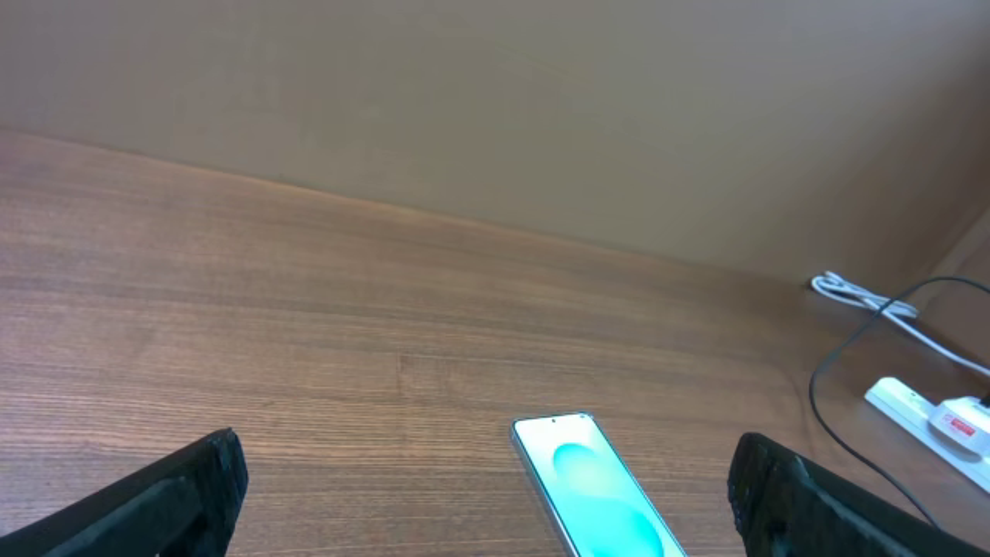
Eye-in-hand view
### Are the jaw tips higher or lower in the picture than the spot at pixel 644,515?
Higher.

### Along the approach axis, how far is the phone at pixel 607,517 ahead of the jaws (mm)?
138 mm.

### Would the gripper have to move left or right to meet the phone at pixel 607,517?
Right.

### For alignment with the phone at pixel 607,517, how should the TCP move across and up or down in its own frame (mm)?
68 mm right / 191 mm down.

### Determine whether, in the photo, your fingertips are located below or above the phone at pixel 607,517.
Above.

